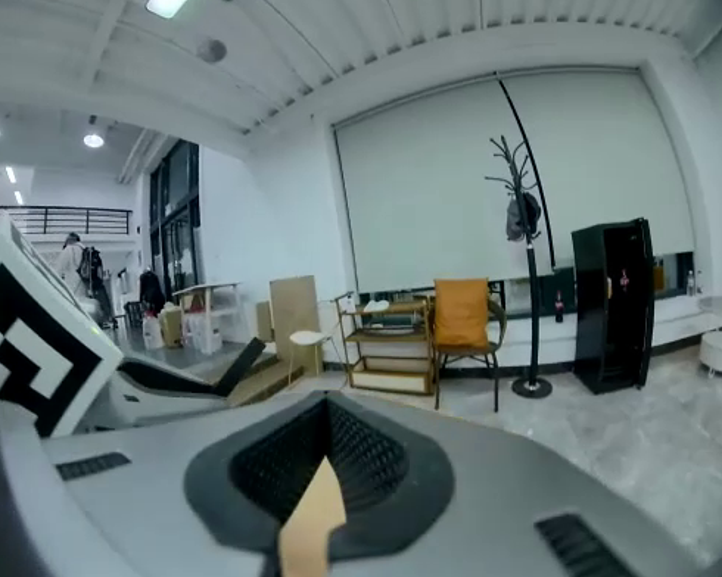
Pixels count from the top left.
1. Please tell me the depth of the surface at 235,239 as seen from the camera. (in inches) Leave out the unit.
104.6
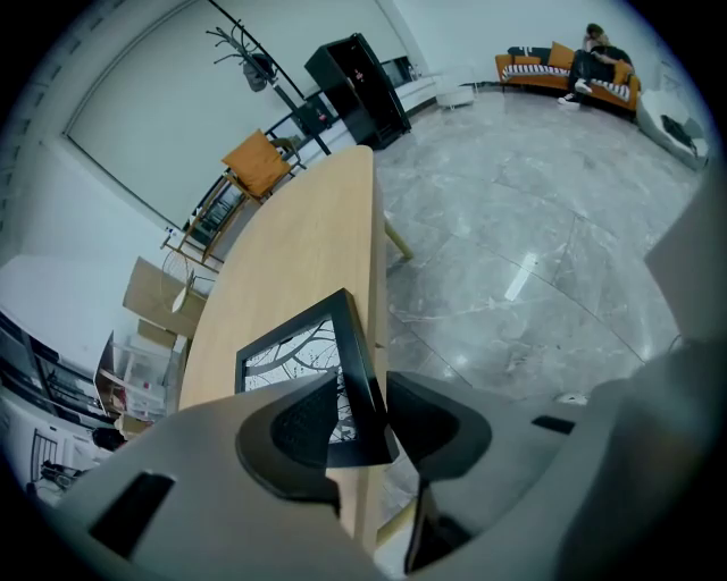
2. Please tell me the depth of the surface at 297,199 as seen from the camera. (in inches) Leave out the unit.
11.6
